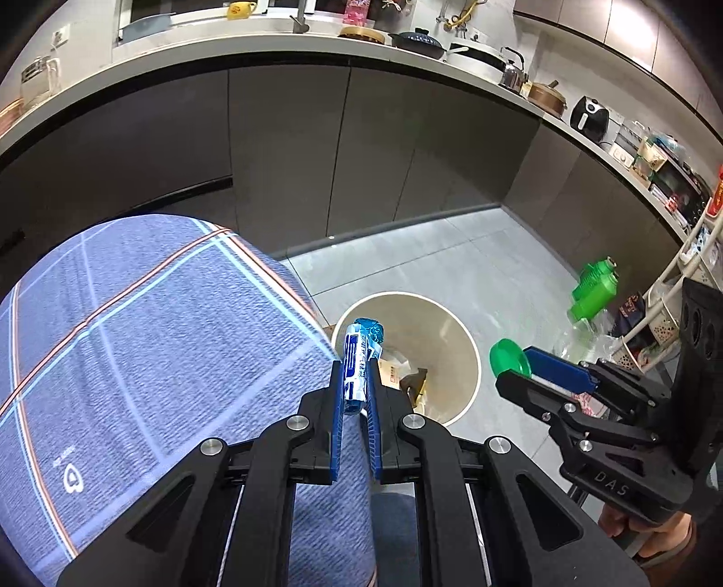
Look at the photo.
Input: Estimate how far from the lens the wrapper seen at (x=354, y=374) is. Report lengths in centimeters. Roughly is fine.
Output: Depth: 12 cm.
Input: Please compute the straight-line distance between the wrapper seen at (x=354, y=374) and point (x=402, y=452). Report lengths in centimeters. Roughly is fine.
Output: They're about 6 cm apart.
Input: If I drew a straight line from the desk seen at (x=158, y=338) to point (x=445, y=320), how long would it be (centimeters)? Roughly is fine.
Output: roughly 35 cm
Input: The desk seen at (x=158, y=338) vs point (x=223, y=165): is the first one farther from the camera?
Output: No.
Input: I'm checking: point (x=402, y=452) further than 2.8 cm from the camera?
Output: Yes.
